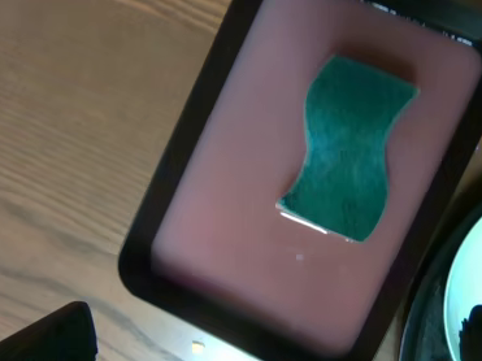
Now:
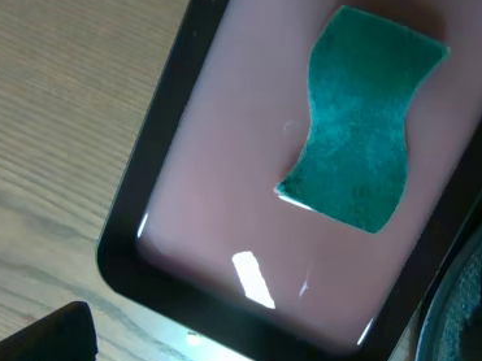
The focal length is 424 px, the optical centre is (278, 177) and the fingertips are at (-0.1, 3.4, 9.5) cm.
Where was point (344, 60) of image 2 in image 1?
[335, 97]
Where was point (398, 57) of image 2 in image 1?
[378, 96]
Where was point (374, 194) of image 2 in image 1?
[360, 208]
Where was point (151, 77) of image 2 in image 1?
[172, 112]
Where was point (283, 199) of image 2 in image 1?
[283, 213]
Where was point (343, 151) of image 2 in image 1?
[334, 172]
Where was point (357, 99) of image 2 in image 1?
[346, 129]
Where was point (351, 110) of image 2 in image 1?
[340, 138]
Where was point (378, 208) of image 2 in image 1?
[364, 220]
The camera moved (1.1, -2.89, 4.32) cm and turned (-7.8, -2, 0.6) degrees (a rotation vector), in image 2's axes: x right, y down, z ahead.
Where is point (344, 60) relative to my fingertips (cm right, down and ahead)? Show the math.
In image 1: (335, 97)
Lens distortion: small
Without the rotation = (335, 97) rotated by (7.8, 2, -0.6) degrees = (351, 34)
Shift in y = 34 − 60 = -26 px
Pixels from centre = 34 − 177 = -143 px
Depth = (focal length × move down − pixels from centre × move ahead) ÷ shift = (424 × (-2.89) − (-143) × 4.32) ÷ (-26) = (-1225.36 − (-617.76)) ÷ (-26) = -607.6 ÷ (-26) = 23.4 cm
Right of the camera = (x − centre x) × depth ÷ focal length = (344 − 278) × 23.4 ÷ 424 = 3.6 cm
Down from the camera = (y − centre y) × depth ÷ focal length = (60 − 177) × 23.4 ÷ 424 = -6.5 cm
From the fingertips = (right, down, depth) − fingertips = (3.6, -6.5, 23.4) − (-0.1, 3.4, 9.5) = (3.7, -9.9, 13.9) cm
Between the fingers? no
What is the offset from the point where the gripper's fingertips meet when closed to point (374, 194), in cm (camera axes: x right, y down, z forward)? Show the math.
In image 1: (360, 208)
Lens distortion: small
Without the rotation = (360, 208) rotated by (7.8, 2, -0.6) degrees = (375, 149)
Shift in y = 149 − 194 = -45 px
Pixels from centre = 149 − 177 = -28 px
Depth = (focal length × move down − pixels from centre × move ahead) ÷ shift = (424 × (-2.89) − (-28) × 4.32) ÷ (-45) = (-1225.36 − (-120.96)) ÷ (-45) = -1104.4 ÷ (-45) = 24.5 cm
Right of the camera = (x − centre x) × depth ÷ focal length = (374 − 278) × 24.5 ÷ 424 = 5.5 cm
Down from the camera = (y − centre y) × depth ÷ focal length = (194 − 177) × 24.5 ÷ 424 = 1.0 cm
From the fingertips = (right, down, depth) − fingertips = (5.5, 1.0, 24.5) − (-0.1, 3.4, 9.5) = (5.6, -2.4, 15.0) cm
Between the fingers? no
